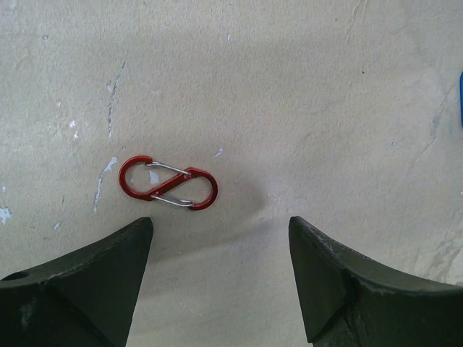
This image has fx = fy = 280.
How far does the red clip sit to either side of the jaws? left 1.3 inches
How far does the TCP still need to travel forward to reach the level of the red clip? 0.5 inches
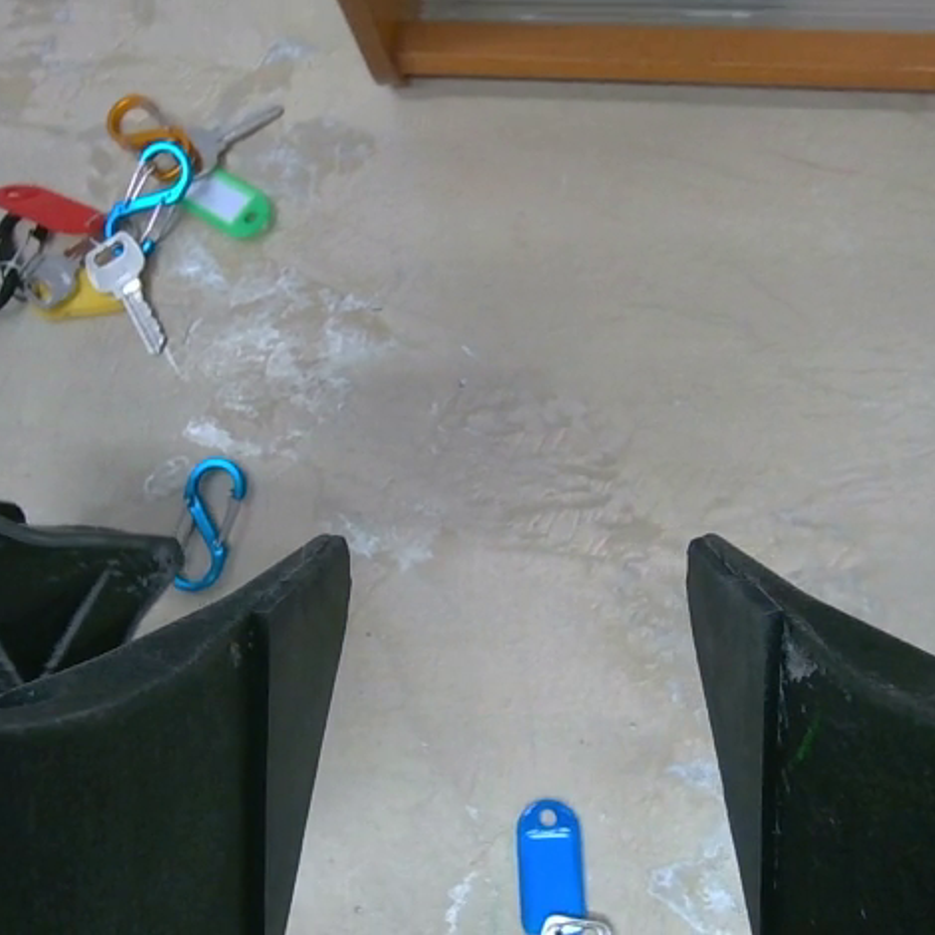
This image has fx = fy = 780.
How far does the red clip at (38, 205) sit to either side of the jaws? left 7.9 inches
How far does the TCP still need to travel forward to reach the level of the blue clip at (197, 520)? 3.5 inches
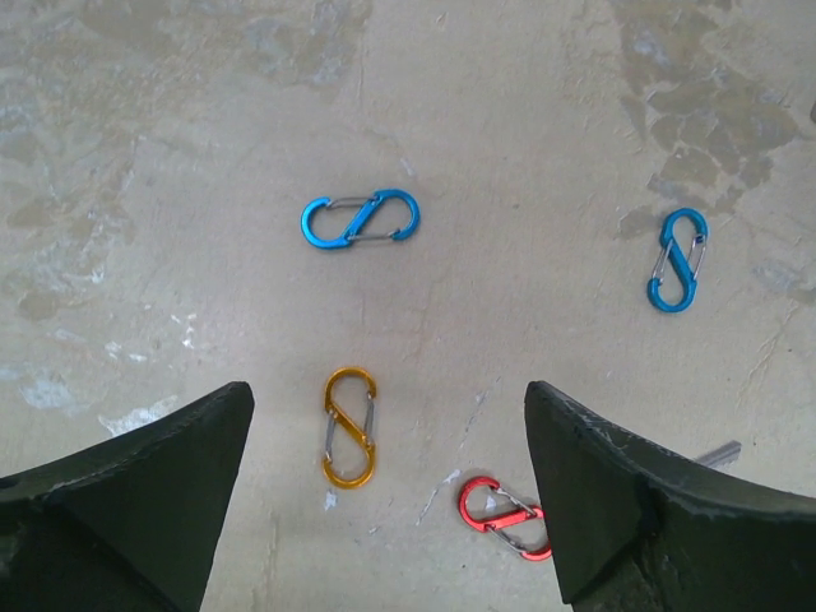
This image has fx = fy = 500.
How far does the orange S-shaped clip at (361, 436) sit to either side of the jaws? left 0.6 inches
How far does the TCP still need to travel forward to reach the level of the orange S-shaped clip at (361, 436)? 0.9 inches
